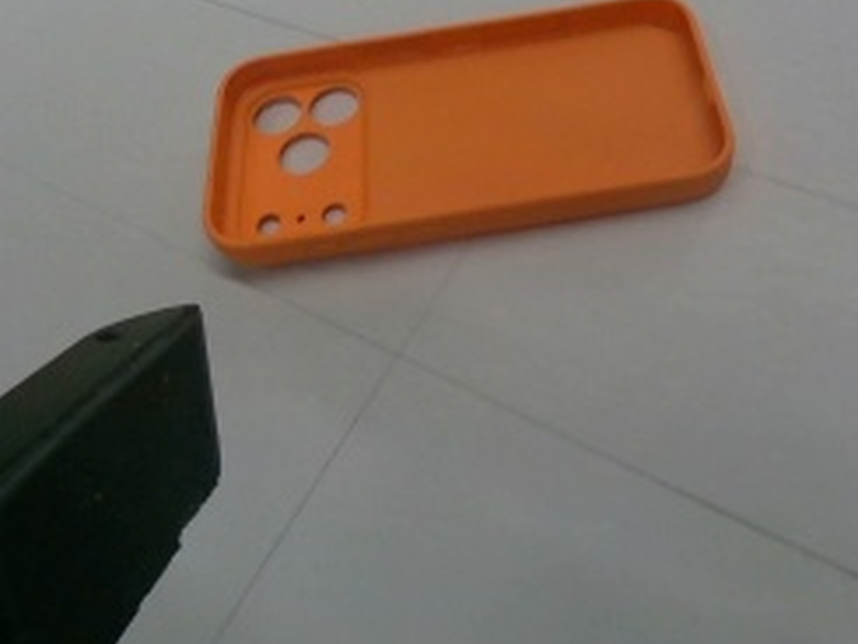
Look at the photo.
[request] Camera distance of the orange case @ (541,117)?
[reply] 23.7 centimetres
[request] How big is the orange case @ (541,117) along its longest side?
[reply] 15.9 centimetres
